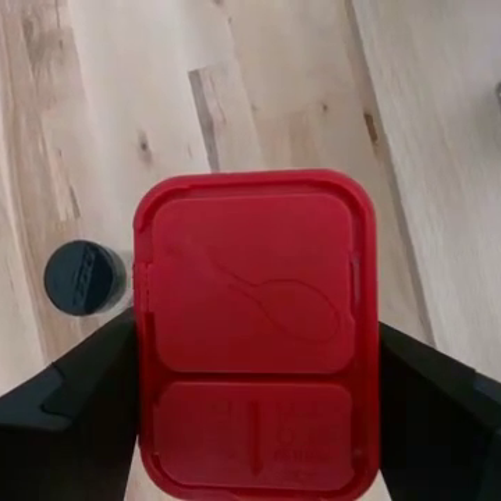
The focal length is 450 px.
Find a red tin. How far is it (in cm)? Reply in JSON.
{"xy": [255, 334], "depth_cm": 8.5}
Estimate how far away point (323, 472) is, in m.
0.084
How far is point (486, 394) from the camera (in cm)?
6.7
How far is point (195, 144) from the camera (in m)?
0.378
